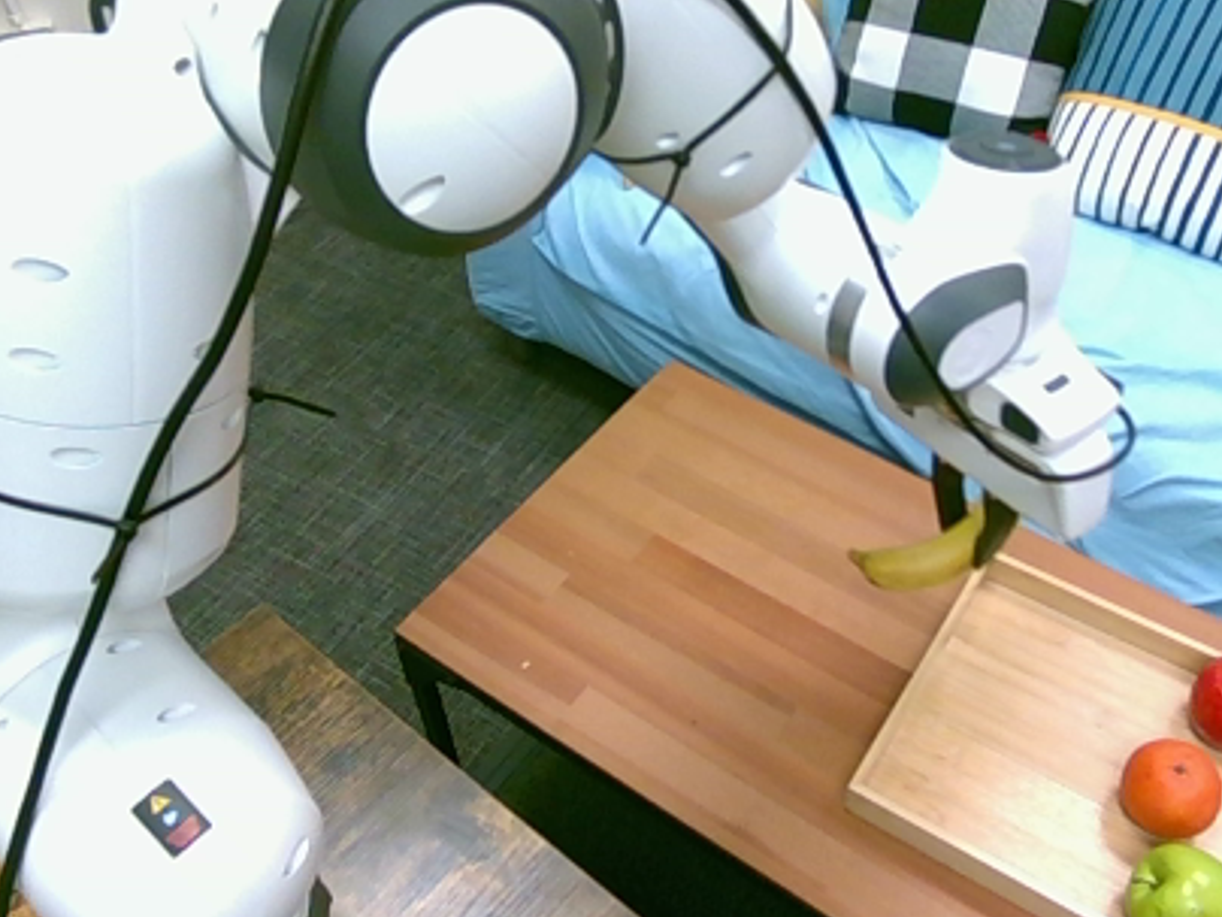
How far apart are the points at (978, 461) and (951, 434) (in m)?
0.029
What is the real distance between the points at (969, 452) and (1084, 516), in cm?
9.8
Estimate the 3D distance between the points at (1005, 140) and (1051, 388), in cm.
16.0
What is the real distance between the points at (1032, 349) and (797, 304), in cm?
16.0
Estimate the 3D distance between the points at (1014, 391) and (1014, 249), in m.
0.108
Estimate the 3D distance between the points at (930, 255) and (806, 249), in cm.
7.9
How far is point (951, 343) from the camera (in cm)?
68.9
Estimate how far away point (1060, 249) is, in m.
0.735
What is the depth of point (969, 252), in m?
0.701
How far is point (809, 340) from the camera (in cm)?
75.0
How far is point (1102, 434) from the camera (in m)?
0.794
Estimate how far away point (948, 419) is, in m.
0.876
